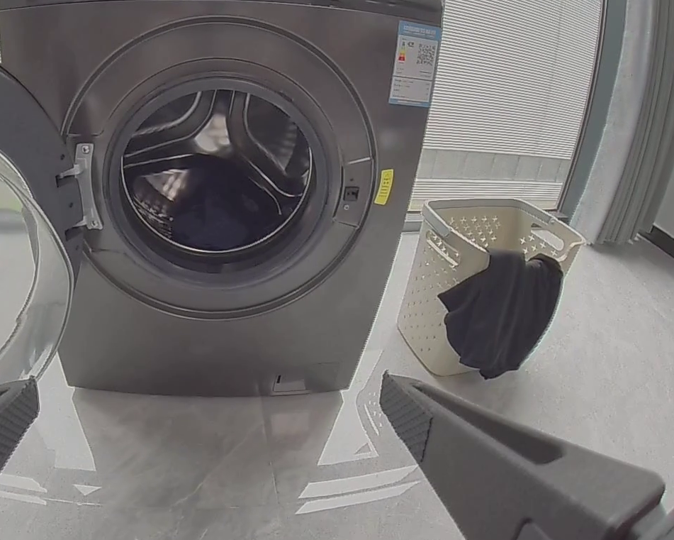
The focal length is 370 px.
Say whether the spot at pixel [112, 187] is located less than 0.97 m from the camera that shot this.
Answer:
yes
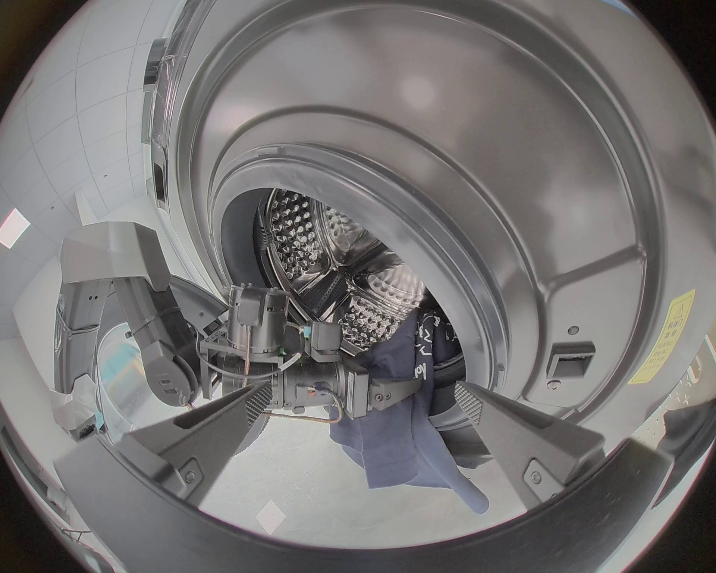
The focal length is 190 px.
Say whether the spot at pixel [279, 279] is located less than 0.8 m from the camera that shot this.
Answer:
yes
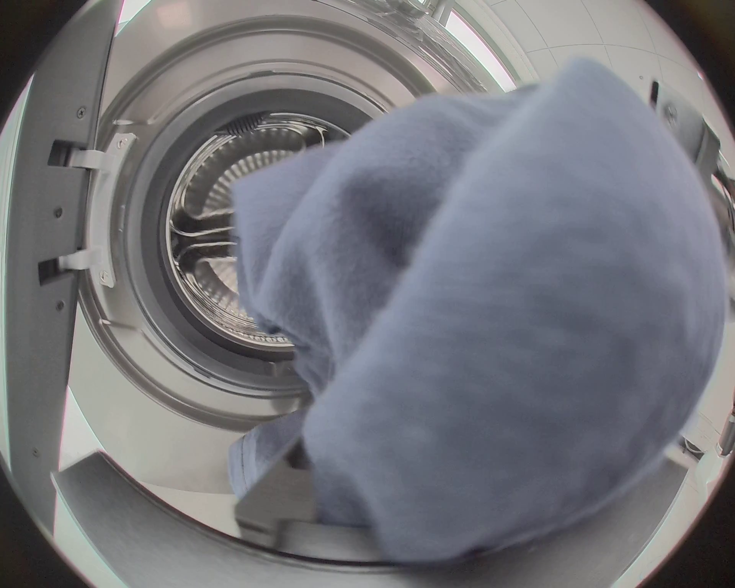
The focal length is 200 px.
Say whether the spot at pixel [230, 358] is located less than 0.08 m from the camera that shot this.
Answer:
no
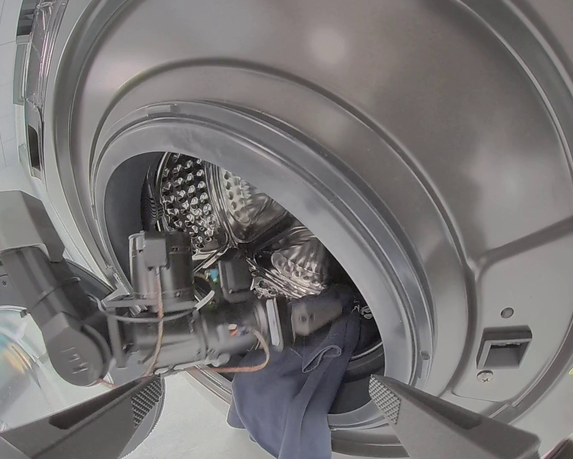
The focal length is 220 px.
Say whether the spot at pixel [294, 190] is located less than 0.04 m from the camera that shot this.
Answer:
no
